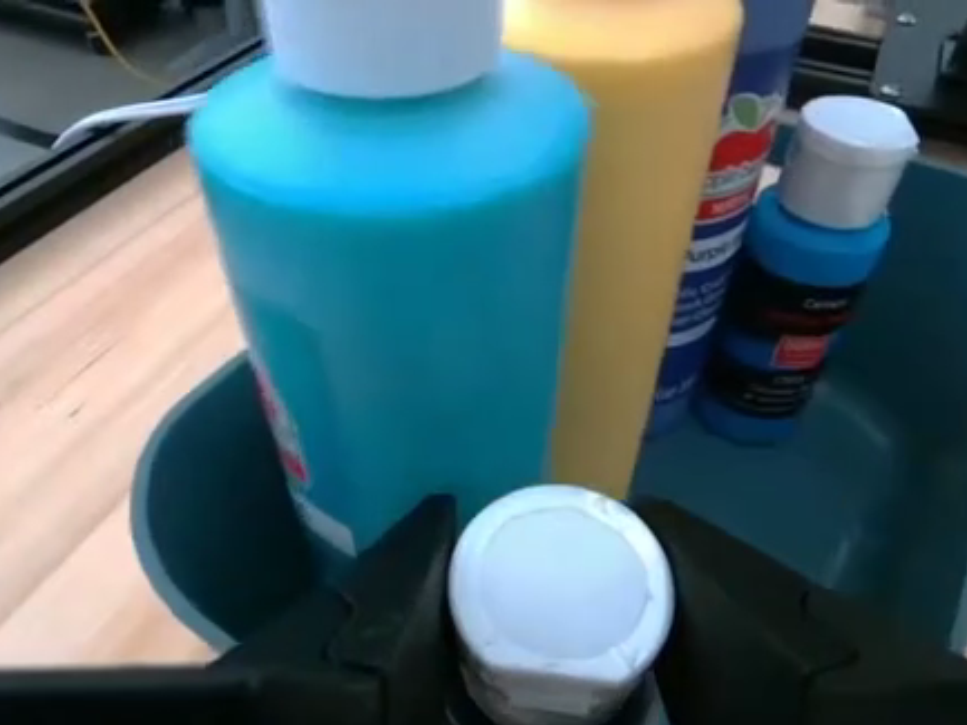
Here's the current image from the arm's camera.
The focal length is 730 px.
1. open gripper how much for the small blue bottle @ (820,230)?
3.2 cm
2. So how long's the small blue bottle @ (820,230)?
10.1 cm
